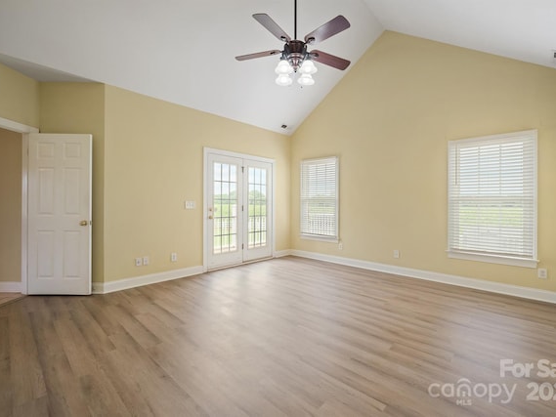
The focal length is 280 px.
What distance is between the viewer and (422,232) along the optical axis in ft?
15.0

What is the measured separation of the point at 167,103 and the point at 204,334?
3.74 meters

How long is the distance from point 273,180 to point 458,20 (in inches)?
165

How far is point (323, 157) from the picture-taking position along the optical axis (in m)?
6.04

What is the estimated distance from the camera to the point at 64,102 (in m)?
4.05

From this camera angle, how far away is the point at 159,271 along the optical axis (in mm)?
4638

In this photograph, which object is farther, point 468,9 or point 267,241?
point 267,241

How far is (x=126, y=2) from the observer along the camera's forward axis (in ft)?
10.5

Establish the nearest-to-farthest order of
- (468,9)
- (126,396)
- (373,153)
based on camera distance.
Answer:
(126,396) → (468,9) → (373,153)

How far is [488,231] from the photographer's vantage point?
3892mm

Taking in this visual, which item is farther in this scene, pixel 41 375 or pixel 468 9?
pixel 468 9

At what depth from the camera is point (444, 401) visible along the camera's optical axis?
1.75 metres

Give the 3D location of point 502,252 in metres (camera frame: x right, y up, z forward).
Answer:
(3.18, -0.62, 3.79)

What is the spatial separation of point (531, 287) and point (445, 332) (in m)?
1.97

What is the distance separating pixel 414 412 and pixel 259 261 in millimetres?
4579

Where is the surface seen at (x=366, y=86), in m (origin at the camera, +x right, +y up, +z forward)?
(1.72, 2.35, 5.25)

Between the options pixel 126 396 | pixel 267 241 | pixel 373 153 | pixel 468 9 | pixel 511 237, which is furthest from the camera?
pixel 267 241

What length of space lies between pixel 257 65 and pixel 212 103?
1043mm

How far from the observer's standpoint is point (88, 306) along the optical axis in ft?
11.7

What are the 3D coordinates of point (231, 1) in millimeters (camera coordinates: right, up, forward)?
(-586, 2621, 3524)

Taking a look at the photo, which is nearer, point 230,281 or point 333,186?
point 230,281

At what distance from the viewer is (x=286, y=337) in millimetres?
2666

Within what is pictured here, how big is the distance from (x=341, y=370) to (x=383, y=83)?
15.8 feet
